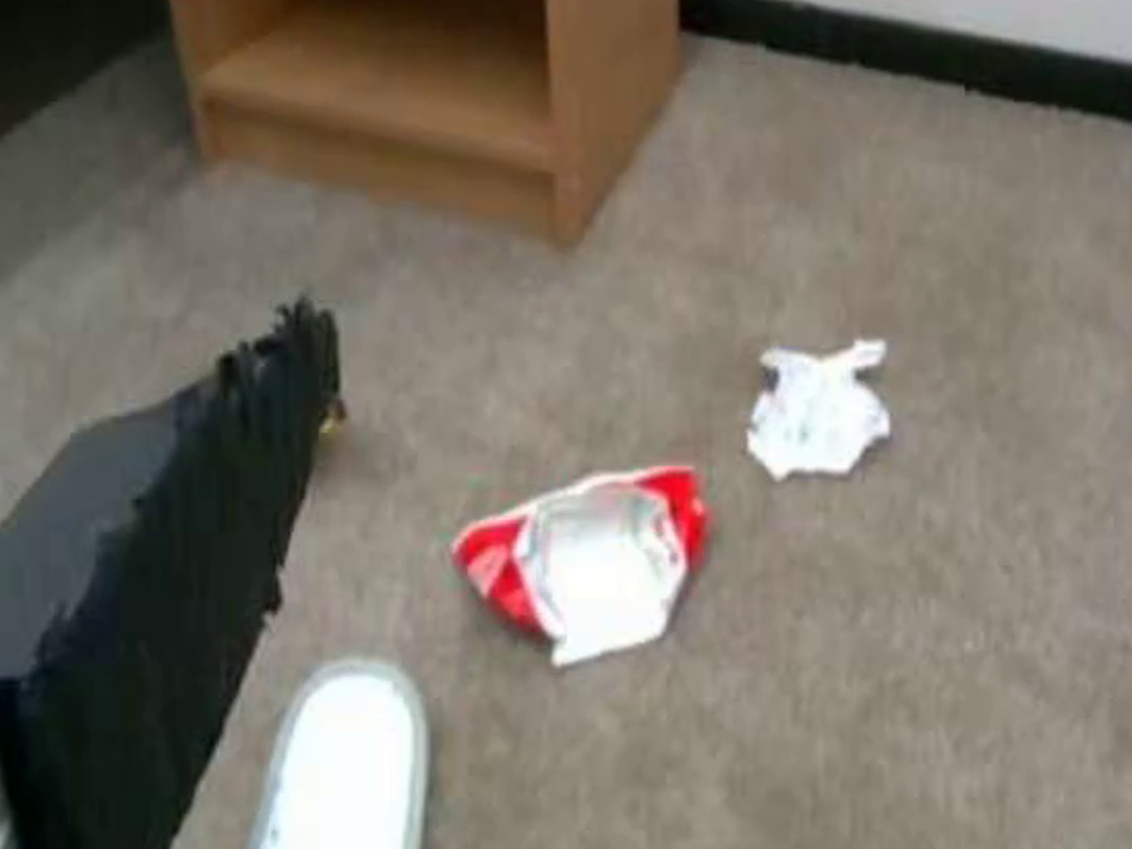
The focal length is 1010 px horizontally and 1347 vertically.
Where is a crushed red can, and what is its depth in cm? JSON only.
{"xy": [586, 564], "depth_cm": 60.7}
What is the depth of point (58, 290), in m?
0.83
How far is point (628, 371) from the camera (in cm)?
77.2
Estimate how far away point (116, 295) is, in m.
0.83
